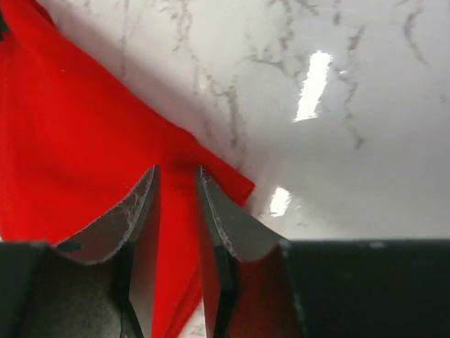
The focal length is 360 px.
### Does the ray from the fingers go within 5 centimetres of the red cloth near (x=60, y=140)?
no

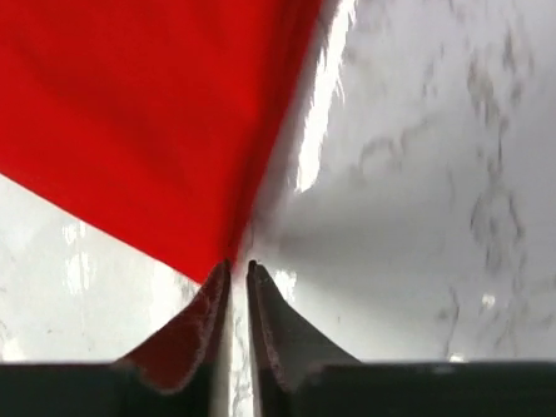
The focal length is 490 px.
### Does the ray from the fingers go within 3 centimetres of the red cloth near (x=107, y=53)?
no

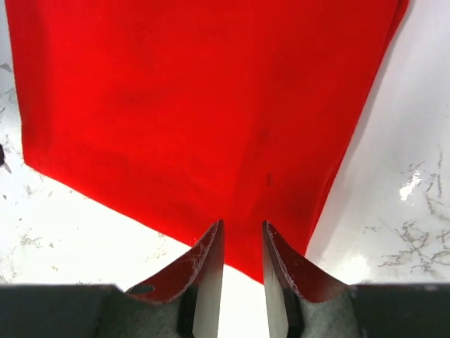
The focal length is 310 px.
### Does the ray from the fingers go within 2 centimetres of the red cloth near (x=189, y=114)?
no

